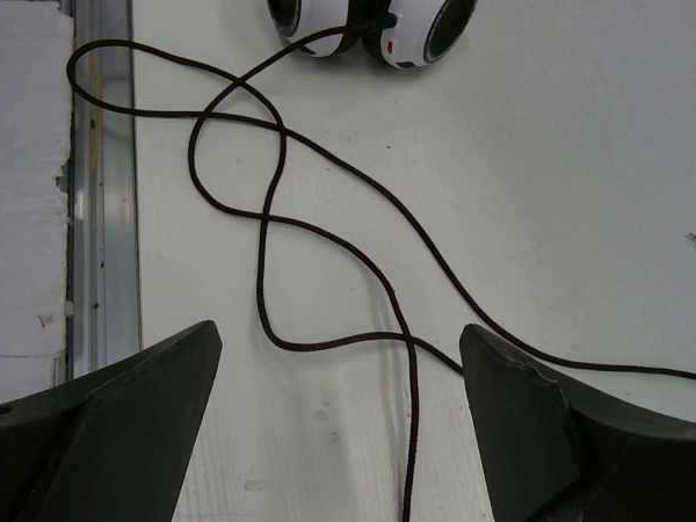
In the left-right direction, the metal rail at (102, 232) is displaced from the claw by 16.1 cm left.
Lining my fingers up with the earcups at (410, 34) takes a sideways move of 4.3 cm right.
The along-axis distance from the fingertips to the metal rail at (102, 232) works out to 13.0 cm.
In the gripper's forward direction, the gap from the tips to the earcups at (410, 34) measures 27.2 cm.
